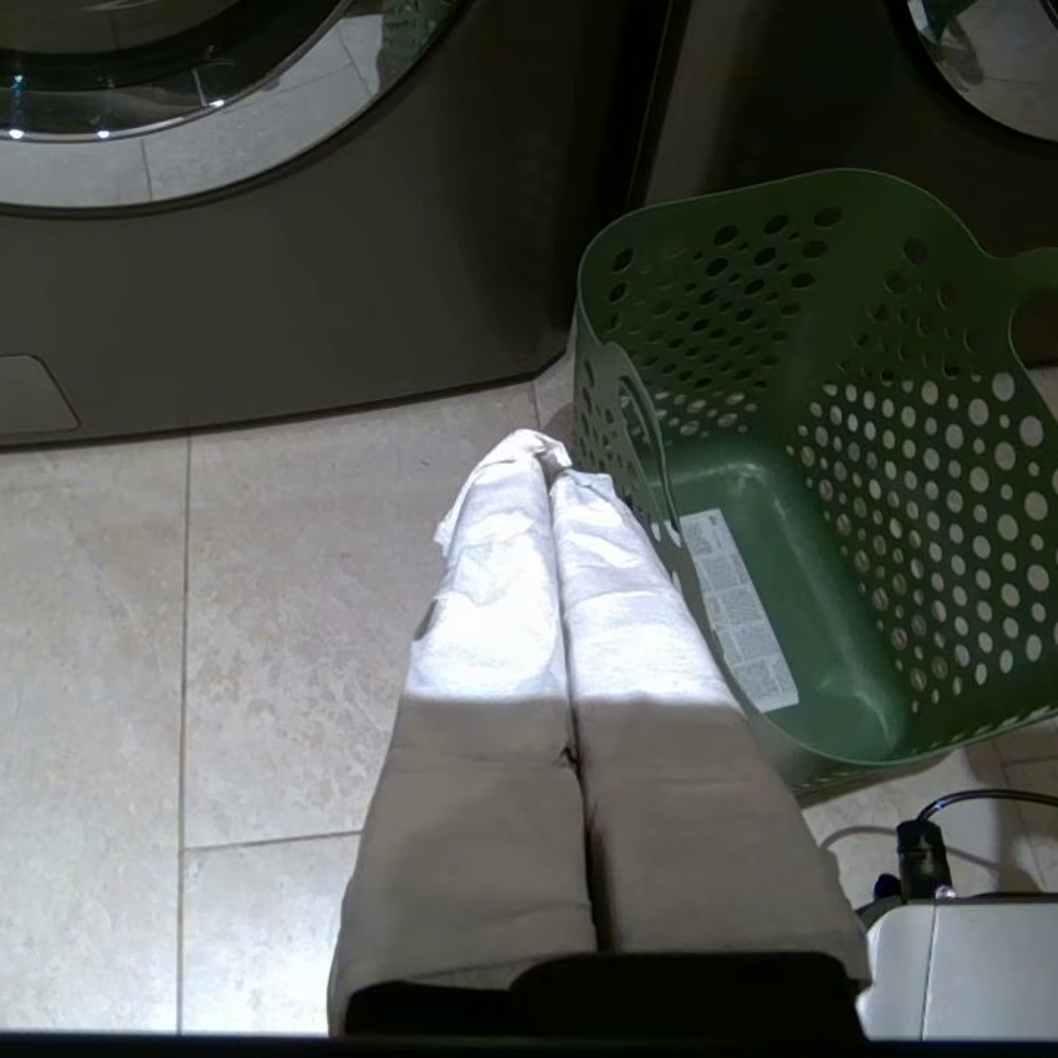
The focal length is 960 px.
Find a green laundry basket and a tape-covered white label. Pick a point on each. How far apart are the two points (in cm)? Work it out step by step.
Green laundry basket: at (827, 442), depth ≈ 82.1 cm
Tape-covered white label: at (735, 611), depth ≈ 84.3 cm
Difference in the image plane ≈ 16.4 cm
Depth difference = 84.3 − 82.1 = 2.2 cm
Total distance = √(difference in the image plane² + depth difference²) = √(16.4² + 2.2²) = 16.5 cm
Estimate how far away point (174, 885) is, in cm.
73.5
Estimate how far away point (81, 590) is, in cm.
84.5
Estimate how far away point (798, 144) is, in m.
0.69
